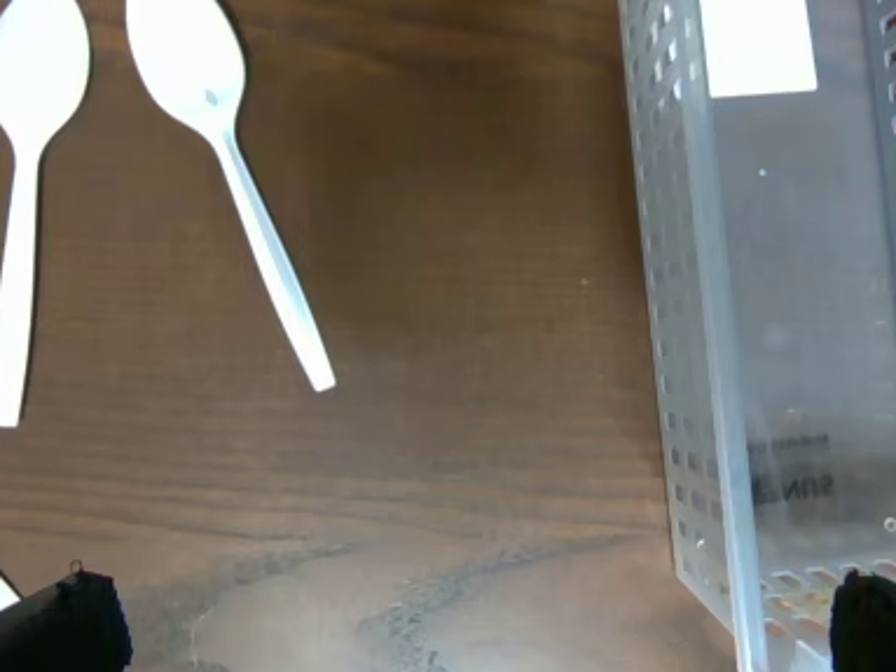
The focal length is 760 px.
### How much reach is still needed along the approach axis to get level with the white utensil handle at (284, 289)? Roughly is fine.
I'd say 20 centimetres.

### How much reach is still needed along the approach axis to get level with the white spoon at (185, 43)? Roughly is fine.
I'd say 24 centimetres.

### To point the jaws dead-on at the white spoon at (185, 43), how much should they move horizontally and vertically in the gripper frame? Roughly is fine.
The gripper should go 11 centimetres left and 5 centimetres up.

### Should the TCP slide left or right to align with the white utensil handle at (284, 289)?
My answer: left.

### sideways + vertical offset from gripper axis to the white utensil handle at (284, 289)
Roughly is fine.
You'd move 7 centimetres left and 4 centimetres down.

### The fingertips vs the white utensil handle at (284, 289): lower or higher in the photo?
The fingertips are lower in the photo.

